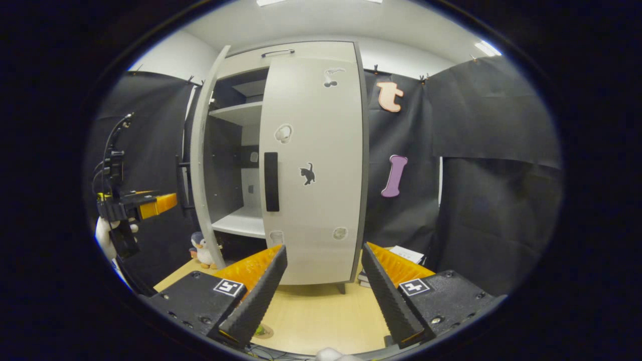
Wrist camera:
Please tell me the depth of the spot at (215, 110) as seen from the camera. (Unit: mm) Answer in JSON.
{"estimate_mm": 424}
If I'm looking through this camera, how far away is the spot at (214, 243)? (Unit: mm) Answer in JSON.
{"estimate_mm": 428}
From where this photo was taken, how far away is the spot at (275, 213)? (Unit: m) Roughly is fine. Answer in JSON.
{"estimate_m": 0.38}
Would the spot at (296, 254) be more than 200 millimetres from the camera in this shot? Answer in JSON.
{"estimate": true}
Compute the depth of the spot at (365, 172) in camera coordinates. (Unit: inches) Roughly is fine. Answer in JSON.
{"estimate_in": 15}
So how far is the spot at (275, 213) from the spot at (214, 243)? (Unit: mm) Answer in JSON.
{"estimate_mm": 301}
